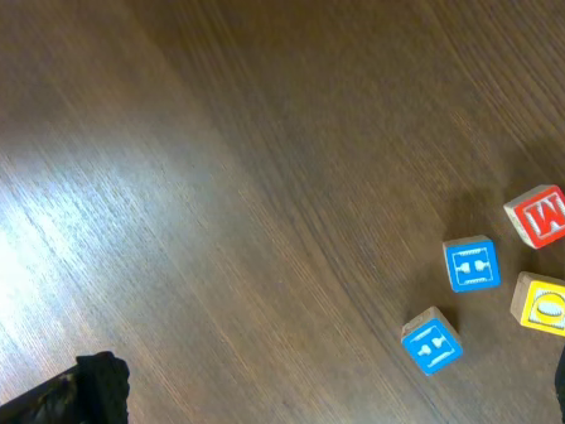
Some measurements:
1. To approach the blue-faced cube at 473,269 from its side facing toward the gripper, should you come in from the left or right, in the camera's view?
left
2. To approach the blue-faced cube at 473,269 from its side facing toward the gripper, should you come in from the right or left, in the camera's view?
left
